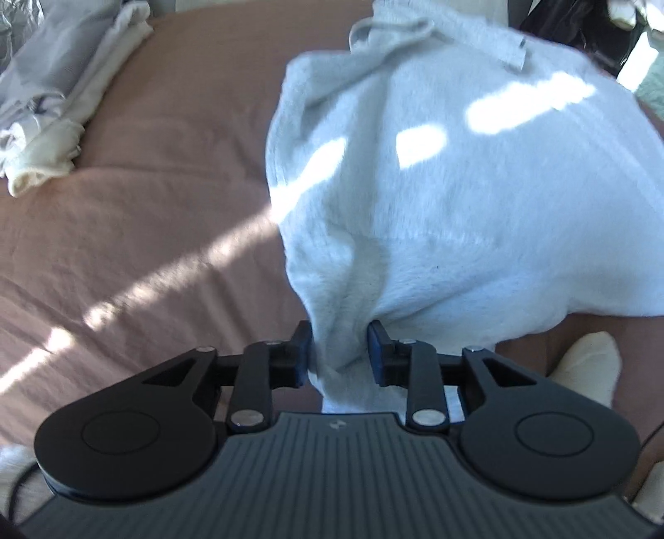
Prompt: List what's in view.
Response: Light grey garment, brown sheet, folded clothes, black gripper, socks

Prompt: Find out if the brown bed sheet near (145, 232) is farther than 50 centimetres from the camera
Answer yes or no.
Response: No.

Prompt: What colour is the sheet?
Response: The sheet is brown.

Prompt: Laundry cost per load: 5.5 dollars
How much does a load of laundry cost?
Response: A load of laundry costs 5.5 dollars.

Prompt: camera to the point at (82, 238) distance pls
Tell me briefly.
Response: Maybe 18.7 centimetres.

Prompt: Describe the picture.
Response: A black two-fingered gripper is at a pale grey garment lying on a sunlit brown sheet, with folded clothes at the upper left.

